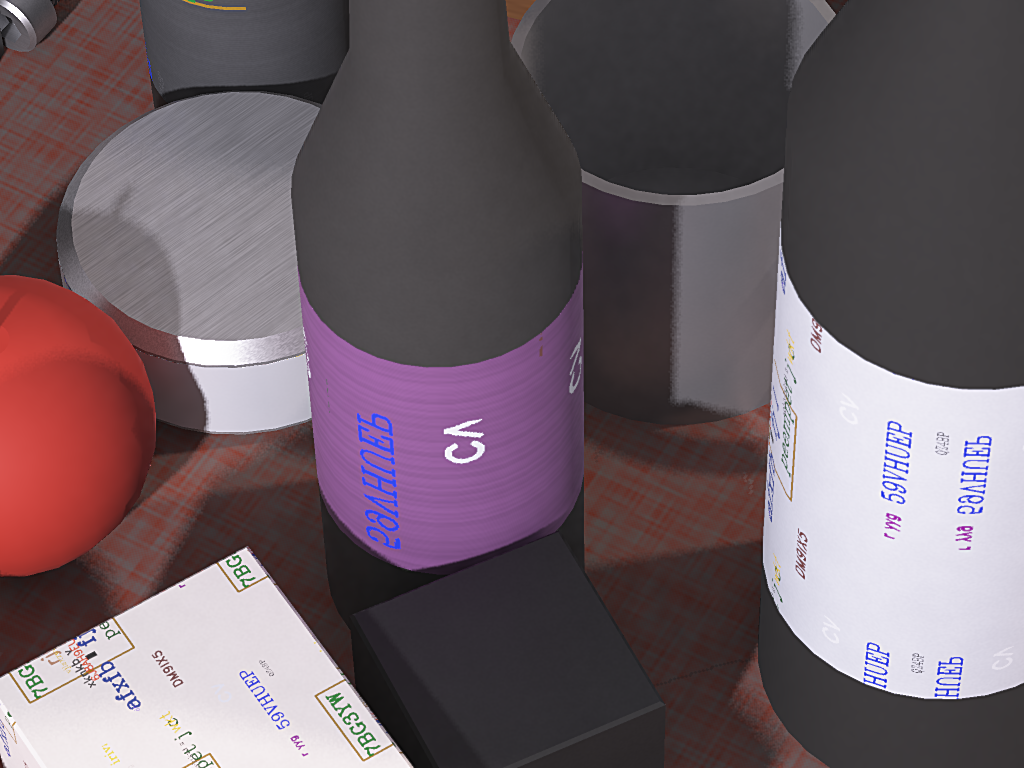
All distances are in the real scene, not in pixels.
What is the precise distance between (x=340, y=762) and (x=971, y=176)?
0.626 feet

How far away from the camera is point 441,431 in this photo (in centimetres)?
84.7

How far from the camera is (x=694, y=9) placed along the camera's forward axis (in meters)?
0.960

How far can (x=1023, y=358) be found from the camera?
773mm

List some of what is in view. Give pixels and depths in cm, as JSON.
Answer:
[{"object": "can", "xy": [199, 255], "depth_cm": 95.2}]

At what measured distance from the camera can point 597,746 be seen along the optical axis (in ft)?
2.809

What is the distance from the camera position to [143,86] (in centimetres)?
103.1

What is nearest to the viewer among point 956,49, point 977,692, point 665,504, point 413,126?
point 956,49

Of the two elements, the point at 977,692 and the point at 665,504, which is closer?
the point at 977,692

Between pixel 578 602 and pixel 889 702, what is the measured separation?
0.232 feet

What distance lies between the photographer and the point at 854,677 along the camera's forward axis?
0.871 m

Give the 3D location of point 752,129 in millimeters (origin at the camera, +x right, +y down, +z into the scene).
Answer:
(59, -62, 987)

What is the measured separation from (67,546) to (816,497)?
18.2 centimetres

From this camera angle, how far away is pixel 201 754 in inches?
32.91

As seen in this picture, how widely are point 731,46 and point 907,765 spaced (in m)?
0.185

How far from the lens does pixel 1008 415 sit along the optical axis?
30.99 inches

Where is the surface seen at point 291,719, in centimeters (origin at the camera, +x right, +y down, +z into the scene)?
(-4.6, 7.0, 84.1)

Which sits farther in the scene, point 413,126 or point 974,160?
point 413,126
